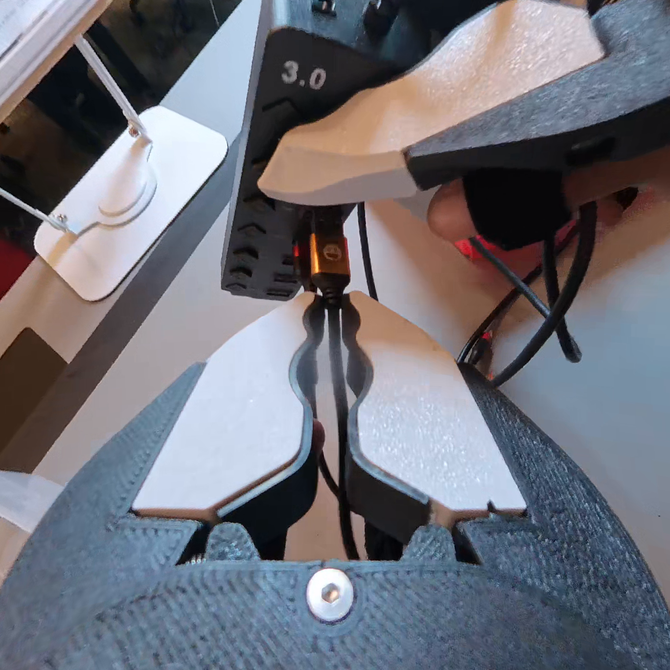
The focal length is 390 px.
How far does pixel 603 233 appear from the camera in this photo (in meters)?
0.276

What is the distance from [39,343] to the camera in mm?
405

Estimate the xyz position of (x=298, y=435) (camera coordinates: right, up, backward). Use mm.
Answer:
(-7, -19, -77)

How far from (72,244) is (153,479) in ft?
1.537

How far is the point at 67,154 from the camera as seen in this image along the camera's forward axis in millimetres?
1759

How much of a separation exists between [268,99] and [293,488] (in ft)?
0.322

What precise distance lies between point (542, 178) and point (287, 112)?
2.71 inches

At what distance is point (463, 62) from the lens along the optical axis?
0.088 metres

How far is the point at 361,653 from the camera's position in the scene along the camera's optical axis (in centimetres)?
4.6

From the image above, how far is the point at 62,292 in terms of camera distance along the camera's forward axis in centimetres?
42.1

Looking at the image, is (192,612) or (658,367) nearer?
(192,612)

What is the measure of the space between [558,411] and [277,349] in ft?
0.722

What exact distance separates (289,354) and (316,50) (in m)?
0.073

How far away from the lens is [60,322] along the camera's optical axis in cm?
40.7

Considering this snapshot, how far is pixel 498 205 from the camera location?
9.8 cm

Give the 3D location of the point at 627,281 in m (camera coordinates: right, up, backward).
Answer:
(0.194, 0.037, -0.262)

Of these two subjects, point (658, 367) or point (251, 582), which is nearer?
point (251, 582)

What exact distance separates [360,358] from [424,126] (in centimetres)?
5.6

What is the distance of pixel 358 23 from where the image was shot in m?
0.095

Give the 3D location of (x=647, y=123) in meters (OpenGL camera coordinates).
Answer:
(0.057, 0.039, -0.072)
